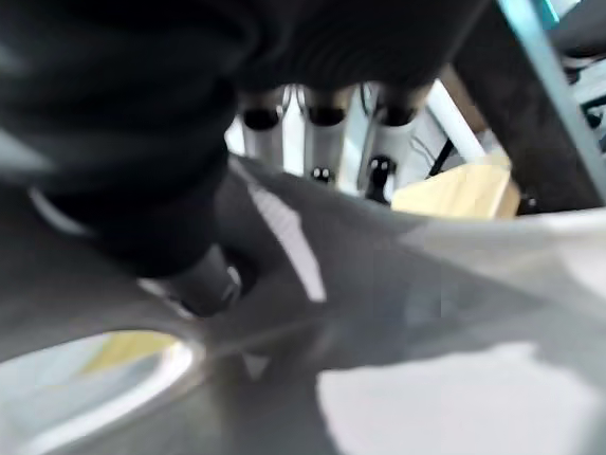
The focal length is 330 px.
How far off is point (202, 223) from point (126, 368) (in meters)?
0.11

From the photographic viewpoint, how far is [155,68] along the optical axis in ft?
0.15

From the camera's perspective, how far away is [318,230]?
0.381 ft

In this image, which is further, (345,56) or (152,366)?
(152,366)

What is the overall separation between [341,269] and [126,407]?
98mm

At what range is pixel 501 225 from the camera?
12.6cm

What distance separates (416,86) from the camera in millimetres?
87

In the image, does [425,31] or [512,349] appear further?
[512,349]

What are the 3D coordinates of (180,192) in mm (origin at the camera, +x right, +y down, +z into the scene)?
(-23, -7, 63)

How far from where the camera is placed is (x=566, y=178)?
0.20 metres

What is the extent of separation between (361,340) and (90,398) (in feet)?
0.38

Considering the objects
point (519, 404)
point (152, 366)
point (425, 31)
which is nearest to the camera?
point (425, 31)

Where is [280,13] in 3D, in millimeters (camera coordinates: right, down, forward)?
(-4, -33, 54)

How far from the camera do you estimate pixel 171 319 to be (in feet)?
0.39

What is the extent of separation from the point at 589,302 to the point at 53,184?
0.16 m

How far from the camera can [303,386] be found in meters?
0.11

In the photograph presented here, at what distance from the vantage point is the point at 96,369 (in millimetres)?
158

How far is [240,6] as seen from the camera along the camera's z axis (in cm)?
4.9

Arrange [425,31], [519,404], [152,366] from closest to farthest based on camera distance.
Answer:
[425,31], [519,404], [152,366]

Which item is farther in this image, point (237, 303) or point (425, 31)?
point (237, 303)

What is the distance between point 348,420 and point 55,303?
93 millimetres

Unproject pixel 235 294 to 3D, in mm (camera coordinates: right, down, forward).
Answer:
(-21, 21, 101)

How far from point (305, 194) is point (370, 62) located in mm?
45
